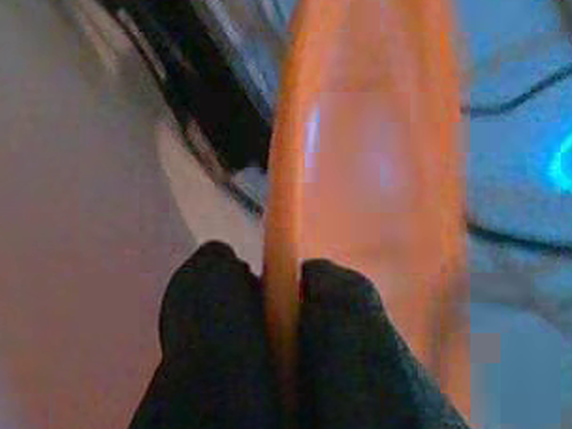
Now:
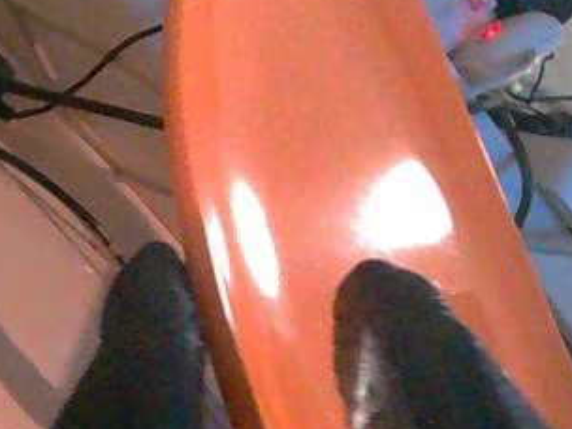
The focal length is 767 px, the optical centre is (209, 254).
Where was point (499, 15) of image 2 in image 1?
out of view
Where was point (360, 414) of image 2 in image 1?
on the gripper
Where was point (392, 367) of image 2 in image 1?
on the gripper
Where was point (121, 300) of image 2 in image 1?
on the gripper
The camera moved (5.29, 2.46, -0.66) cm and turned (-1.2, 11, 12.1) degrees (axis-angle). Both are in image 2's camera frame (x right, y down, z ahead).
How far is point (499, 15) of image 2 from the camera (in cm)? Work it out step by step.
Match in image 1: out of view, so can't triangulate
Estimated depth: about 48.7 cm
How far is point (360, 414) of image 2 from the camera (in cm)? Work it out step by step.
Match in image 1: it moves with the camera, so can't triangulate
Estimated depth: about 8.6 cm
